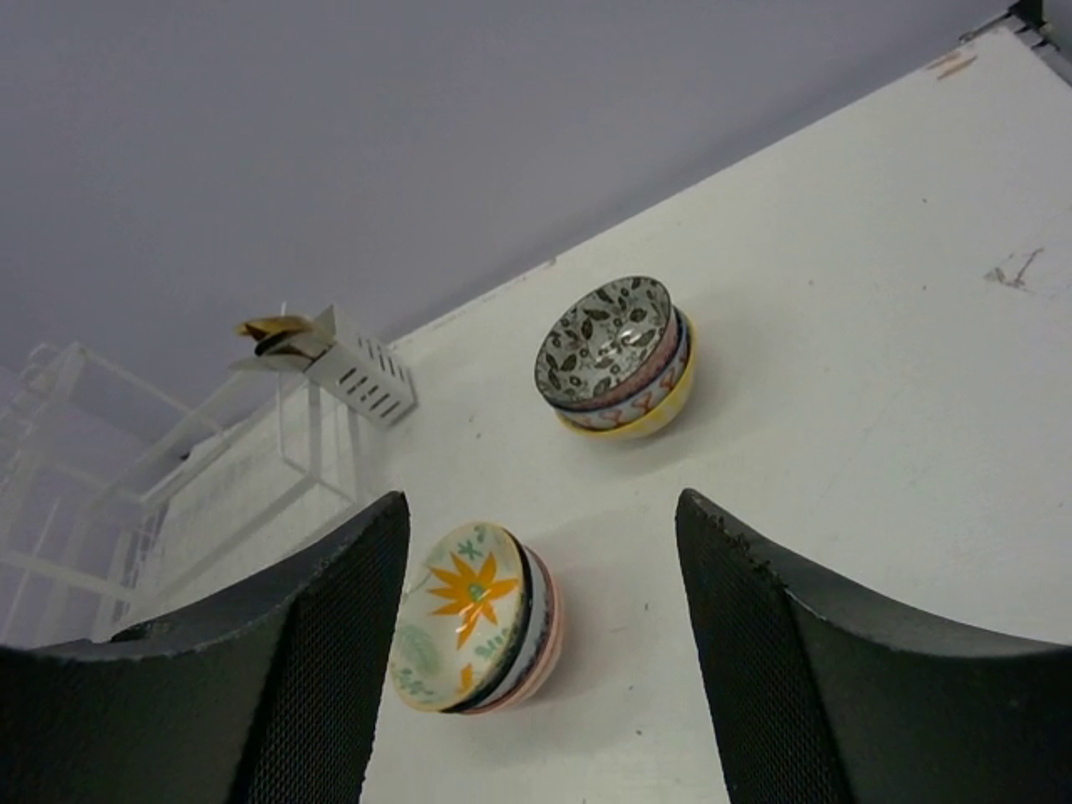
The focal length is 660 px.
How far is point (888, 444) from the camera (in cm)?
40.1
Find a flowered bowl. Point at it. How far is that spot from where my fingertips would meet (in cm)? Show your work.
Where the fingertips would meet: at (543, 491), depth ≈ 14.9 cm
Flowered bowl: at (612, 342), depth ≈ 52.1 cm
Forward = object depth − fingertip depth = 52.1 − 14.9 = 37.2 cm
Right of the fingertips ≈ 5.1 cm
Down from the fingertips ≈ -7.3 cm
Total distance = √(forward² + right² + down²) = √(37.2² + 5.1² + (-7.3)²) = 38.3 cm
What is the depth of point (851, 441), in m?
0.416
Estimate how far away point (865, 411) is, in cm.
42.2
